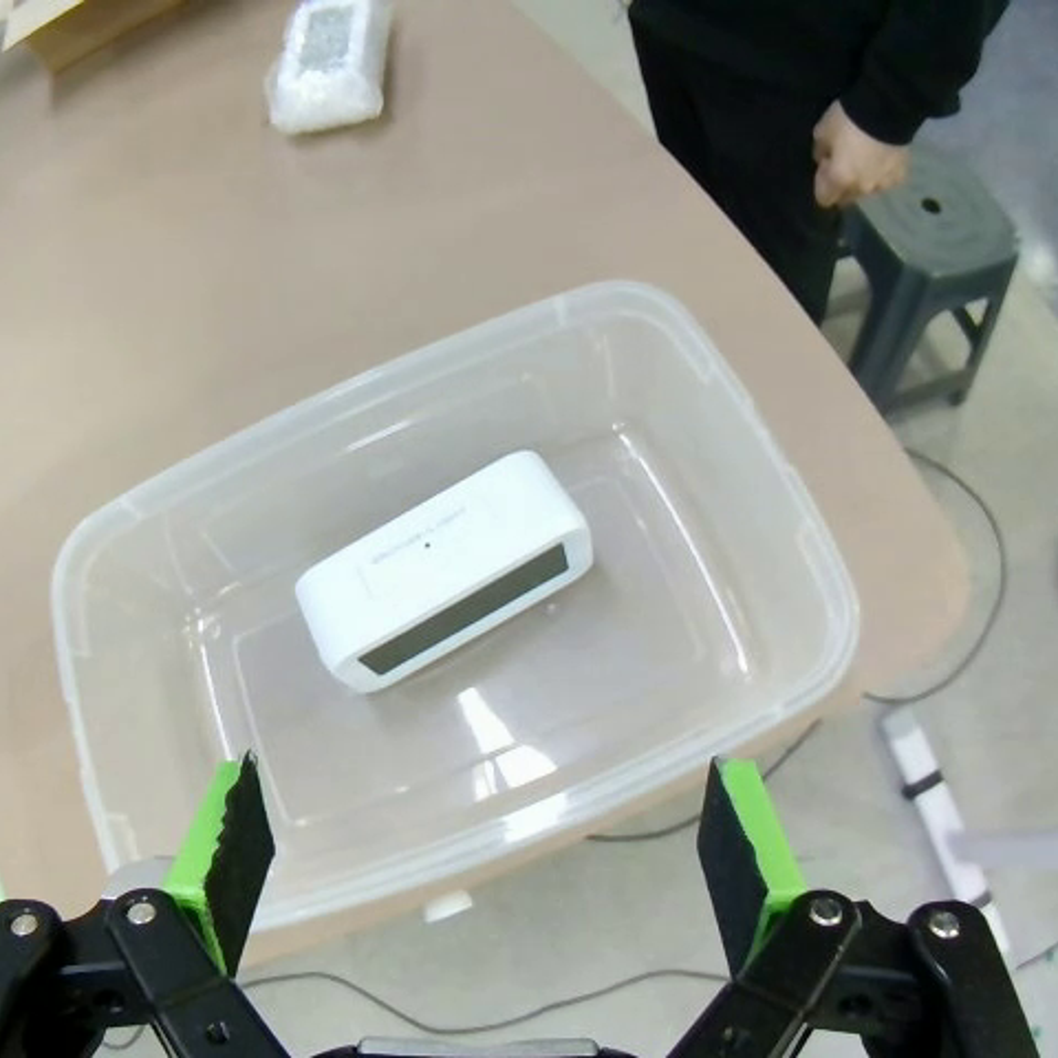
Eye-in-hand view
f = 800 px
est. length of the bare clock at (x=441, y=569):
133 mm
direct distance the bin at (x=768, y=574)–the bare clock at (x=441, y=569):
149 mm
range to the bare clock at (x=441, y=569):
351 mm
